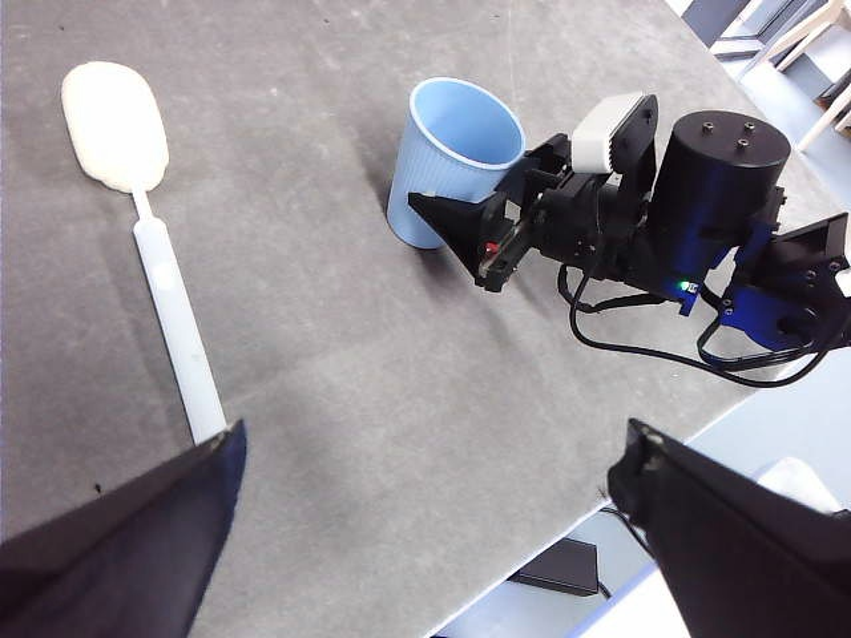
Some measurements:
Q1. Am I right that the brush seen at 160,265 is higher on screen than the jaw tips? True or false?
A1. True.

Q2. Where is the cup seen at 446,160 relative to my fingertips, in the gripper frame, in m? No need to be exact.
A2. The hand-frame displacement from the fingertips to the cup seen at 446,160 is 0.01 metres right, 0.03 metres up and 0.29 metres forward.

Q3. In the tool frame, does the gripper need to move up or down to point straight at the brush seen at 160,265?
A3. In the gripper's own frame, pointing straight at the brush seen at 160,265 requires the gripper to move down.

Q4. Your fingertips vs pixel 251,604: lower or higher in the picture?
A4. In the picture, the fingertips appear higher than pixel 251,604.

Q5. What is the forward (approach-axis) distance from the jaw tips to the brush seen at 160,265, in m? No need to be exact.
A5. 0.24 metres forward.

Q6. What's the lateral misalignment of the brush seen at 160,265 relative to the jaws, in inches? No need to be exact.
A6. Roughly 7 inches left for the brush seen at 160,265.

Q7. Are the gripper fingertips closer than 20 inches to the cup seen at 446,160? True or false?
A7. True

